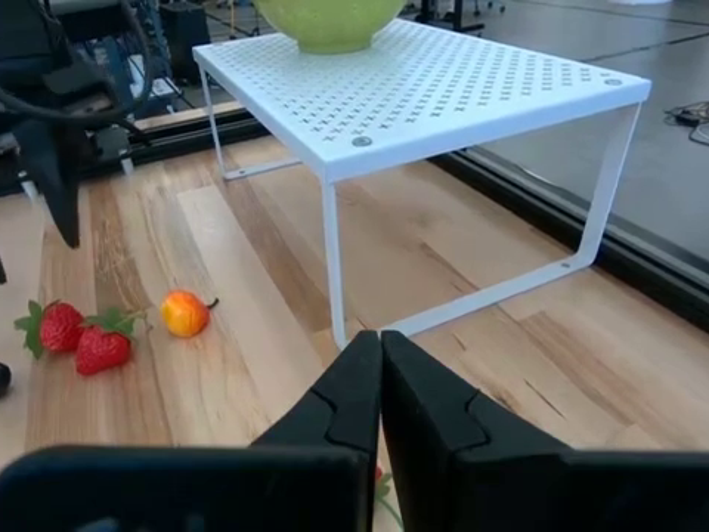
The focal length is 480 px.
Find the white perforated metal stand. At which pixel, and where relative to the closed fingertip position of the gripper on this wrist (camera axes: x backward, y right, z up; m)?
(452, 90), offset (-0.193, 0.055, 0.129)

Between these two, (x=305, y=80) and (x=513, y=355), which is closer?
(x=513, y=355)

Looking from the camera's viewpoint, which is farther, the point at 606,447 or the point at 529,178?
the point at 529,178

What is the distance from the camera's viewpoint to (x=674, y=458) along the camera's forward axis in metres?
0.04

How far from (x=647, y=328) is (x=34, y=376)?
0.41m

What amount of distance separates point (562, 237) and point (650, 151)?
2.77 m

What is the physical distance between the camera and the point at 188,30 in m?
3.21

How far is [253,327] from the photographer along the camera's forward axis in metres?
0.34

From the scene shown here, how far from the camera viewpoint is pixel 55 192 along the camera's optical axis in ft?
0.95

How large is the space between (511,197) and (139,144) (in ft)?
1.44

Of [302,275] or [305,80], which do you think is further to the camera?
[302,275]

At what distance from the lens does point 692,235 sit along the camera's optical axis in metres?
2.00

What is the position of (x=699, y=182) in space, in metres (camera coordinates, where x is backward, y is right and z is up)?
(-2.362, 1.669, 0.405)

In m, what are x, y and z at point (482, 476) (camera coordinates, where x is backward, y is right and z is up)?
(-0.051, 0.013, -0.022)

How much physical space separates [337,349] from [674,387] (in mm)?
200

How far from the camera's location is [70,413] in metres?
0.28

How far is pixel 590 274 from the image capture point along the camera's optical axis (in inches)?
14.57

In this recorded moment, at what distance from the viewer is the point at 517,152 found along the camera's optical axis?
2.66 m
